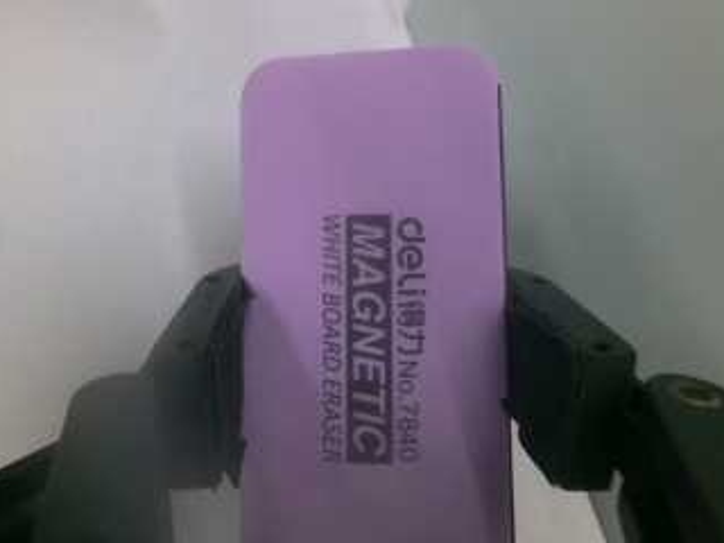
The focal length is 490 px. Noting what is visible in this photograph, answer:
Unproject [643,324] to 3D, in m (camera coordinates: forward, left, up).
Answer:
(0.130, -0.071, -0.014)

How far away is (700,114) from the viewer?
0.117m

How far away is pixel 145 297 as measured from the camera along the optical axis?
0.449ft

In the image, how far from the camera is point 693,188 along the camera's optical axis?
0.119 meters

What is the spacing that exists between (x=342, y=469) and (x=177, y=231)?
9.5 centimetres

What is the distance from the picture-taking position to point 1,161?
0.141 m

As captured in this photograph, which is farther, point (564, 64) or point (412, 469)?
point (564, 64)

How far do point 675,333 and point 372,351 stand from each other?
8.6cm

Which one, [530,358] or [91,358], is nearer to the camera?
[530,358]

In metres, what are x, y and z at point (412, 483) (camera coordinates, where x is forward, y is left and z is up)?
(0.079, -0.008, -0.034)

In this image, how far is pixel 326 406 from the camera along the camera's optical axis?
0.263ft

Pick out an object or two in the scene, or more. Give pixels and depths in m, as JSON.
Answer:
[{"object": "purple whiteboard eraser", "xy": [372, 261], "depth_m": 0.082}]

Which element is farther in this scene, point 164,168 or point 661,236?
point 164,168

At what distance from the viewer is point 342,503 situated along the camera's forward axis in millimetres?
79

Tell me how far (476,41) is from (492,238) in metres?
0.110

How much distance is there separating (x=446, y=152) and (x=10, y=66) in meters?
0.154

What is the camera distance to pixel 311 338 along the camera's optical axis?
82mm

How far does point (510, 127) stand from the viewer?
0.157 metres
